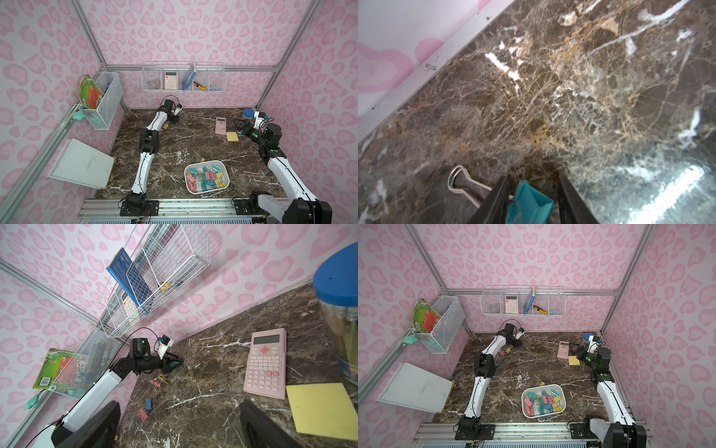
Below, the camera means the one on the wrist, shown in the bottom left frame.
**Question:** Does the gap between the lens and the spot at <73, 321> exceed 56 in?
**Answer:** no

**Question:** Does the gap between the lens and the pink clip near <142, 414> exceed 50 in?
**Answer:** no

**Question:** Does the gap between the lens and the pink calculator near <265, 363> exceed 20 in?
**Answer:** no

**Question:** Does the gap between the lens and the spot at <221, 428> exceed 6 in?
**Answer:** yes

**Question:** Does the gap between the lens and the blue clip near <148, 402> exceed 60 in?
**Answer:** no

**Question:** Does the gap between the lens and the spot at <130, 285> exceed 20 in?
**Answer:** no

